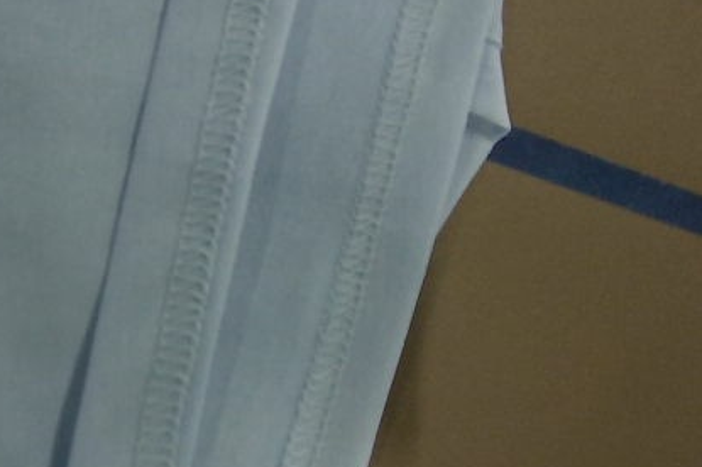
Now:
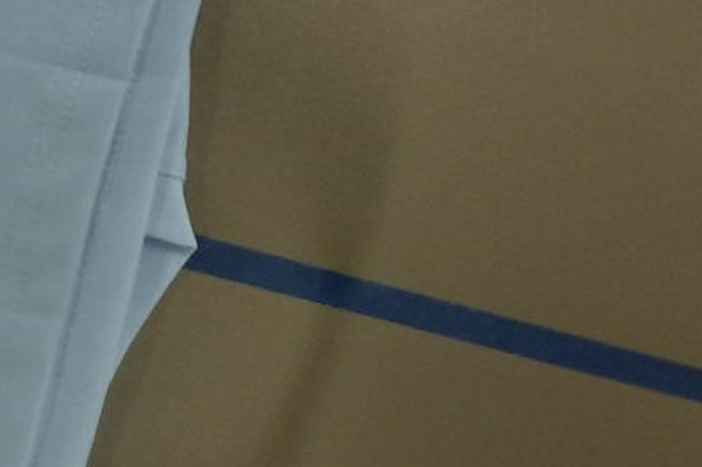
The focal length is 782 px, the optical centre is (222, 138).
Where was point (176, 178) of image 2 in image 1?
[496, 45]
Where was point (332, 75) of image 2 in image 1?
out of view
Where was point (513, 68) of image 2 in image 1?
out of view
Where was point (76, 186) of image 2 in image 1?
[391, 49]
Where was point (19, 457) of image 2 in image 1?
[321, 377]
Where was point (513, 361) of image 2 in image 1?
out of view
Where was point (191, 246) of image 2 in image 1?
[505, 127]
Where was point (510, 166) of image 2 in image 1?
out of view
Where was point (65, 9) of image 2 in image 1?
out of view
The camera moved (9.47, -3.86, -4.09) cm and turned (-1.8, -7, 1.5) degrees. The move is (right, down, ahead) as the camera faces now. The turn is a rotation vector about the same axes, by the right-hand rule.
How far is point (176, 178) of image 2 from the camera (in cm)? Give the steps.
Same point in image 1: (496, 45)
Lens distortion: small
Without the rotation = (496, 45) rotated by (1.8, 7, -1.5) degrees = (607, 6)
Shift in x = 607 - 176 = 431 px
Pixels from centre = 607 - 222 = 385 px
Depth = (focal length * move right - pixels from centre * move ahead) / shift = (782 * 9.47 - 385 * (-4.09)) / 431 = (7405.54 - (-1574.65)) / 431 = 8980.19 / 431 = 20.8 cm
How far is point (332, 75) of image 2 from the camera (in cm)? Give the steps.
Same point in image 1: out of view, so can't triangulate
Depth: about 21.8 cm
